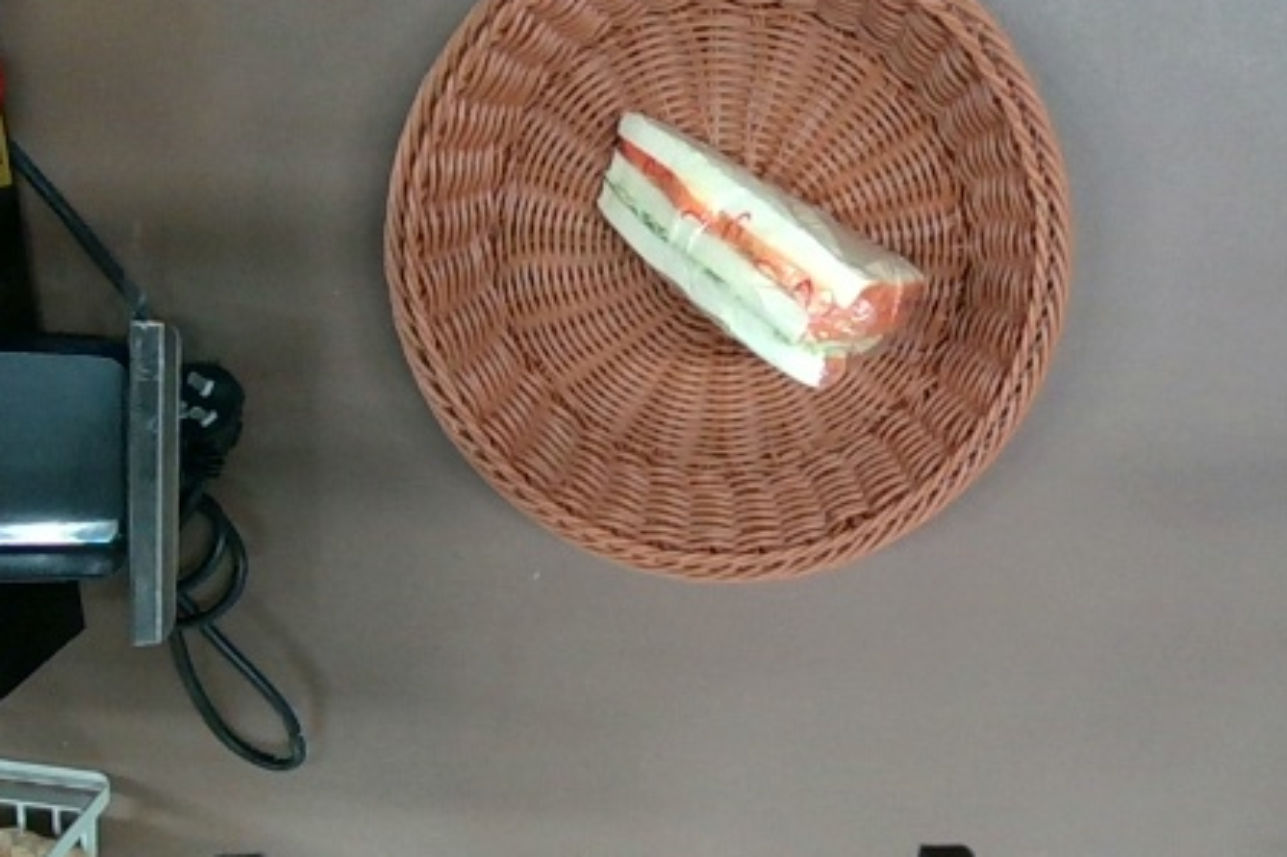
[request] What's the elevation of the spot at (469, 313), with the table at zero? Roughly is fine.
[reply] 3 cm
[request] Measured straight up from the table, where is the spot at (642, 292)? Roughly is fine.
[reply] 2 cm
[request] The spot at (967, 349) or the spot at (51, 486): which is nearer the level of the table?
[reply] the spot at (967, 349)
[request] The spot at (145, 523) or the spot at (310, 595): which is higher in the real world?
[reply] the spot at (145, 523)
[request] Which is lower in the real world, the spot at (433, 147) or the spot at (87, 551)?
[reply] the spot at (433, 147)
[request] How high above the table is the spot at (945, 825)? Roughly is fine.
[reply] 0 cm
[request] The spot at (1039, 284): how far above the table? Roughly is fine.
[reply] 6 cm
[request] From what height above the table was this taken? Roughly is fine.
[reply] 53 cm
